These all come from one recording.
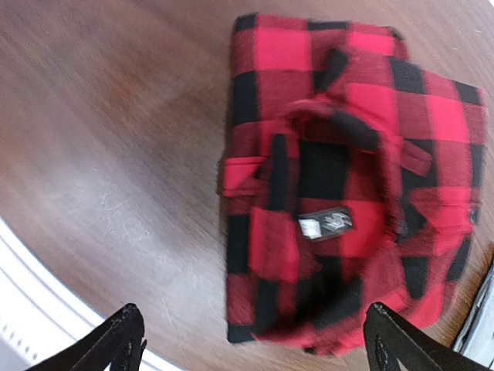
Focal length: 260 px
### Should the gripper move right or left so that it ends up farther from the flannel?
left

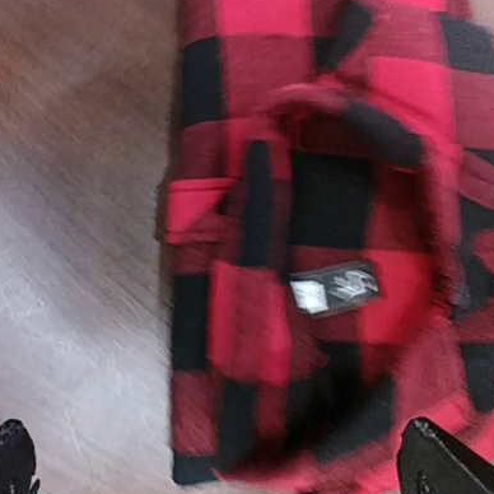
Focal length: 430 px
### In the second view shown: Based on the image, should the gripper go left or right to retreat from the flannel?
left

